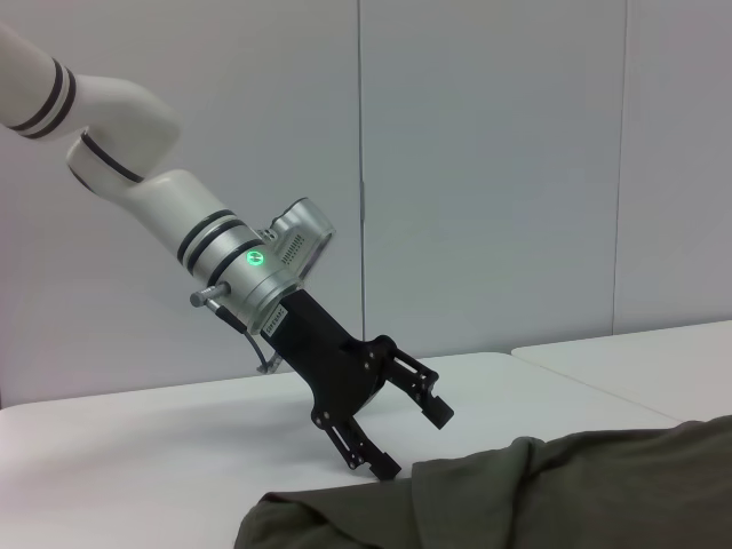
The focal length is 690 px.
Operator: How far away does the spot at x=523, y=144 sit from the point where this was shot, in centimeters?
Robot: 93.0 cm
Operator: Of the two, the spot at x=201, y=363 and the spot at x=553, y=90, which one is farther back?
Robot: the spot at x=553, y=90
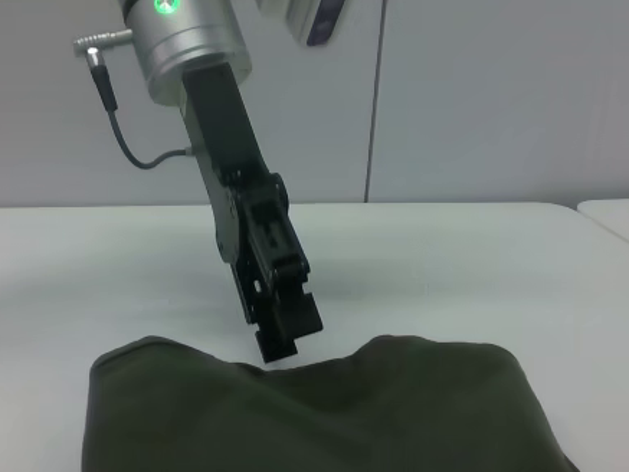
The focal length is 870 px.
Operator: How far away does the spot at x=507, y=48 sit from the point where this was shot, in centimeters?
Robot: 78.7 cm
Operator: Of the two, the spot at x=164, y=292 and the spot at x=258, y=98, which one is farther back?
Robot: the spot at x=258, y=98
